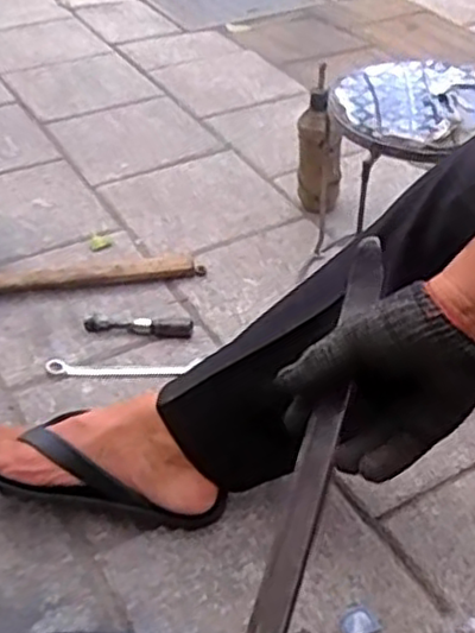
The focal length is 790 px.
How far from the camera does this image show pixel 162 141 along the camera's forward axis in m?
1.387

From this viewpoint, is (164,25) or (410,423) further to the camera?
(164,25)

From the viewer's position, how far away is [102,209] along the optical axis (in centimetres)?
122.4

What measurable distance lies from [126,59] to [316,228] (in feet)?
2.313

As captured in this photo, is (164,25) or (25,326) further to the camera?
(164,25)

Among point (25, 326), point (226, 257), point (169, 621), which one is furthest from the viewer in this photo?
point (226, 257)

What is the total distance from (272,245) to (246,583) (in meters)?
0.540

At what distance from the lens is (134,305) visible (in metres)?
1.042

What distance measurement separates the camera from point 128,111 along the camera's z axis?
1.480 m

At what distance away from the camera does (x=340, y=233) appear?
46.06 inches

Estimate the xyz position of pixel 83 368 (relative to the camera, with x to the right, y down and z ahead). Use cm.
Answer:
(-18.0, 6.2, 96.1)

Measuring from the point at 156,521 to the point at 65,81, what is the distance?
1034 mm

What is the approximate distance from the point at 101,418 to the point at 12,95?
0.939 m

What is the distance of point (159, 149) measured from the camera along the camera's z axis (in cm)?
136.2

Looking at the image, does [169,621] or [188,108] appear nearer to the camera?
[169,621]

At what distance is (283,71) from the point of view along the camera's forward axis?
160.7 centimetres

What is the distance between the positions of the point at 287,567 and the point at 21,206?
856 millimetres

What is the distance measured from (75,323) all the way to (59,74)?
74.9 centimetres

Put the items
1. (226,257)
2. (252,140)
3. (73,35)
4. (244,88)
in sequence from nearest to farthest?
(226,257) → (252,140) → (244,88) → (73,35)

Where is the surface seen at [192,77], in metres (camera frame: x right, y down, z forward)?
(-0.085, -0.471, 1.579)

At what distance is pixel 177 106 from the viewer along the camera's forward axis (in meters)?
1.488

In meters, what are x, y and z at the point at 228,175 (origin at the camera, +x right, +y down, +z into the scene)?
(-0.013, -0.229, 1.291)

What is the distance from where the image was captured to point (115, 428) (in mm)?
752
